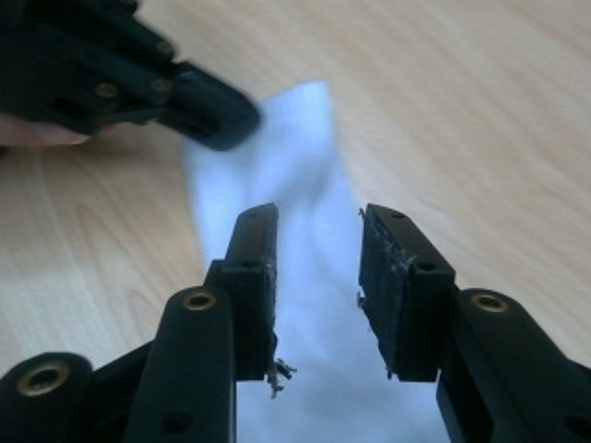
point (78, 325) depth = 6.2 inches
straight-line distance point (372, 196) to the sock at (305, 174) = 1.3 inches
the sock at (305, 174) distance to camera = 7.0 inches
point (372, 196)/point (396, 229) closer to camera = point (396, 229)
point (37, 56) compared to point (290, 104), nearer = point (37, 56)
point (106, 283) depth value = 6.5 inches
